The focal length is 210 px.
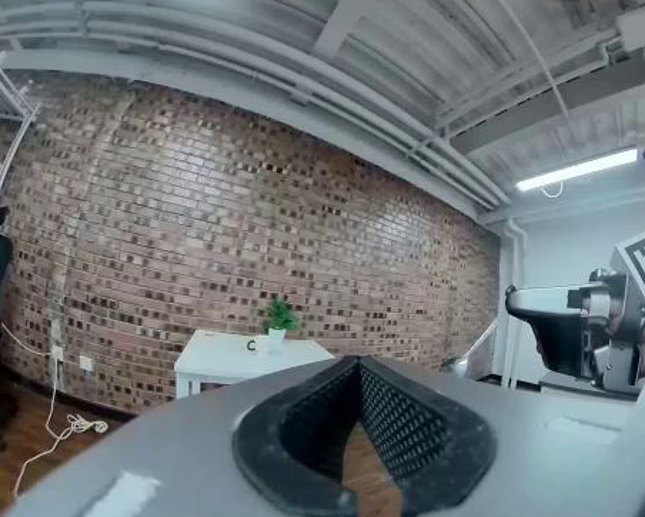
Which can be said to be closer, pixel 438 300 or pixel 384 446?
pixel 384 446

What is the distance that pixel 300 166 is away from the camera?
1.621 m

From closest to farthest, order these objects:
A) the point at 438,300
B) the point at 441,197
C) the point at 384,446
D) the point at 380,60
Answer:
the point at 384,446 < the point at 380,60 < the point at 438,300 < the point at 441,197

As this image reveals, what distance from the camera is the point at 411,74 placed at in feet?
4.582

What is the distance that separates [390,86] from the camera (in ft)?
5.106

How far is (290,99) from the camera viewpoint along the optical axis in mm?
1614

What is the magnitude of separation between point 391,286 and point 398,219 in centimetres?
65.4

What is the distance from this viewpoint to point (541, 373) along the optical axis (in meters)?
1.738

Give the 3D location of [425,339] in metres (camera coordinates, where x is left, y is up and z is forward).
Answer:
(-1.050, -0.844, 1.978)

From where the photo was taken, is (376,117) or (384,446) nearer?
(384,446)

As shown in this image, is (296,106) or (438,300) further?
(438,300)

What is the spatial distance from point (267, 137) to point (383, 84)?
1132 mm

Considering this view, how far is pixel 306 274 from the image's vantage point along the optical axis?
1571mm

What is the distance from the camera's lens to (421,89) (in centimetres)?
148.8

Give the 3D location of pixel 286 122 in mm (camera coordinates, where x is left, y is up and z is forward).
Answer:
(320, 1105, 1589)

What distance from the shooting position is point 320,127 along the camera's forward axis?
67.08 inches

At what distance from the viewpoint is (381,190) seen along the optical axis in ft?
6.268

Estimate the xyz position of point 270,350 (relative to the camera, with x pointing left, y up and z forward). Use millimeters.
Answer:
(299, -512, 1151)

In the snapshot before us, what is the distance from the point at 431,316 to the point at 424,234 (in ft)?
2.859

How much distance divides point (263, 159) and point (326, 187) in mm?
530

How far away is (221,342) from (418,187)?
7.408 feet

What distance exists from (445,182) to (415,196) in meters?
0.665

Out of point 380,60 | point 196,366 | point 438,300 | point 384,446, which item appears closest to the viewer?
point 384,446
